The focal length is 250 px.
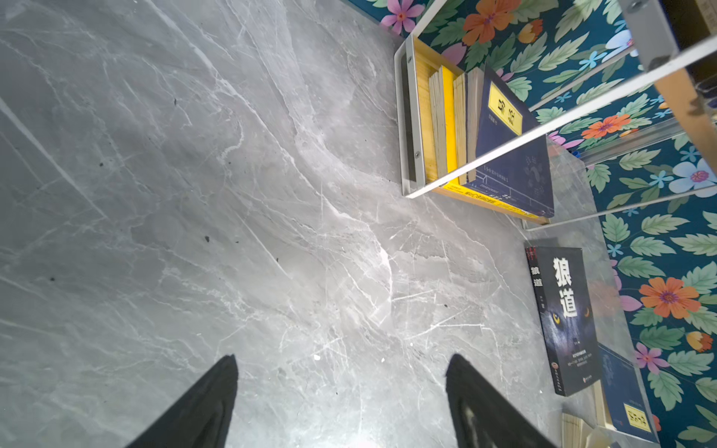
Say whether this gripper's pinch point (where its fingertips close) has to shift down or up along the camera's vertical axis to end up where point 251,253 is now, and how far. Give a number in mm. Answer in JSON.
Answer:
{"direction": "up", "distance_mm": 31}

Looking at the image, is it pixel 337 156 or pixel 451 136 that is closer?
pixel 337 156

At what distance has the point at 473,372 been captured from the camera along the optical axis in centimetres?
7.9

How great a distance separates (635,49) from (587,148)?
333 mm

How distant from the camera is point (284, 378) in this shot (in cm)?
19.4

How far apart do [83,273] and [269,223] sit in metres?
0.117

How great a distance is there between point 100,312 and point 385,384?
0.225 m

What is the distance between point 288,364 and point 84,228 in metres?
0.160

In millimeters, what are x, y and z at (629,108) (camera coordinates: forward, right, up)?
(573, 653, 255)

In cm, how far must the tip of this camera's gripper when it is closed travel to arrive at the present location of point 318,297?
13.1

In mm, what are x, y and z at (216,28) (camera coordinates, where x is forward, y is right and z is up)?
(232, -117, 172)

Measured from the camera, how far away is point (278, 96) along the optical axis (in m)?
0.248

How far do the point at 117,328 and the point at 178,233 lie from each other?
0.209 feet

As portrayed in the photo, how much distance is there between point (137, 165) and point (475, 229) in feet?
1.284

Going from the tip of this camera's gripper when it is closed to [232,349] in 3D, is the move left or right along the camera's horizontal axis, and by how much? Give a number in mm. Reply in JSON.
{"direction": "left", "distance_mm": 79}

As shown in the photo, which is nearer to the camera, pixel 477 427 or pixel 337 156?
pixel 477 427

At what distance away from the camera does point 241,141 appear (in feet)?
0.717

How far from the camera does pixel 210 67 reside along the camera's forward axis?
0.220 meters

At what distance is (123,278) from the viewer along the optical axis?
0.524 ft

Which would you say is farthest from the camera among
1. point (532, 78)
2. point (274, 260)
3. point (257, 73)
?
point (532, 78)

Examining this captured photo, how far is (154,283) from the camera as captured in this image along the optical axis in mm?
167

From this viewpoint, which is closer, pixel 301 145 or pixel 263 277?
pixel 263 277

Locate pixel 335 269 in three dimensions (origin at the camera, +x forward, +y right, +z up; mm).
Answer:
(237, -8, -38)

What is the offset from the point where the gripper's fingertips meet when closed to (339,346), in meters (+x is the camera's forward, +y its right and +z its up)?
(0.129, -0.003, -0.048)

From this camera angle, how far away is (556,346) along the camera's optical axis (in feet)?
1.274

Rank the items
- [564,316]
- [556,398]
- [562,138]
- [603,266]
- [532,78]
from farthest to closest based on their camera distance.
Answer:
1. [562,138]
2. [603,266]
3. [532,78]
4. [564,316]
5. [556,398]

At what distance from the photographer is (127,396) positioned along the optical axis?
0.149 m
